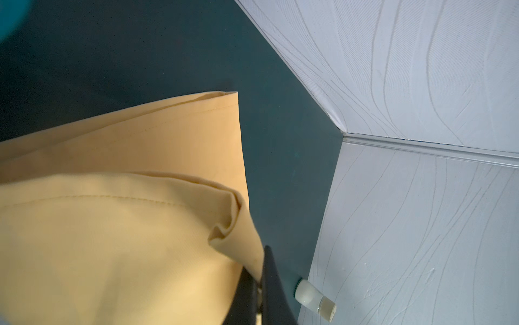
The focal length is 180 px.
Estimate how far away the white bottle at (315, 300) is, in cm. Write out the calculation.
Real span ≈ 5.5 cm
Edge pixels: (309, 308), (321, 293)
Apparent span = √((321 - 309)² + (308 - 293)²) = 19 px
Distance from the camera = focal length × real span / apparent span = 180 × 5.5 / 19 = 52.1 cm
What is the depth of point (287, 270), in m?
0.49
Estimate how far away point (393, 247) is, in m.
0.55
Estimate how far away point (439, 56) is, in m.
0.23
